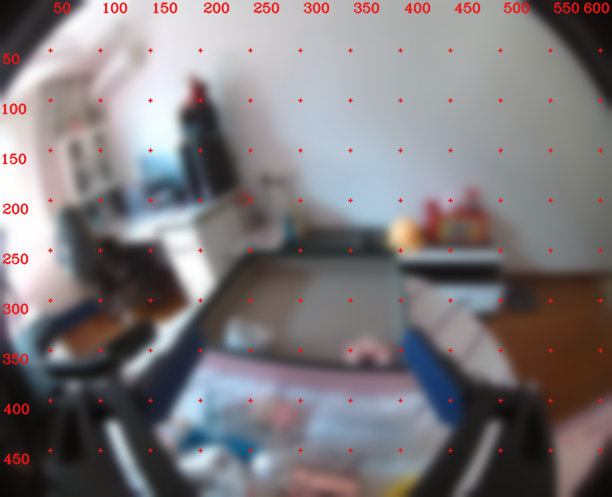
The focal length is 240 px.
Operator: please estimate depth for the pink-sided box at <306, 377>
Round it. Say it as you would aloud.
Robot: twenty-three centimetres
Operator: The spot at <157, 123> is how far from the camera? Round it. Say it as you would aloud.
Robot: one hundred thirty-eight centimetres
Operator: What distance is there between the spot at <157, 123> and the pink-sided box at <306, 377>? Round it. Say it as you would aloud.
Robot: two hundred three centimetres
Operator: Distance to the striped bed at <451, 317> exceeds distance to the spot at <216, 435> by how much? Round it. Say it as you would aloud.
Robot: eleven centimetres
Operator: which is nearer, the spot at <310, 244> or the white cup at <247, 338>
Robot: the white cup at <247, 338>
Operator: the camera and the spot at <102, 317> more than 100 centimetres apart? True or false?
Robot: true
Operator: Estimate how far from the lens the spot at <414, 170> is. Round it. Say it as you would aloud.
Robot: one hundred fourteen centimetres
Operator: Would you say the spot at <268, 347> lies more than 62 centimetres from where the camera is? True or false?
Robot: false
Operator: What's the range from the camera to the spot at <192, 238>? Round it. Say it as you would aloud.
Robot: one hundred eight centimetres
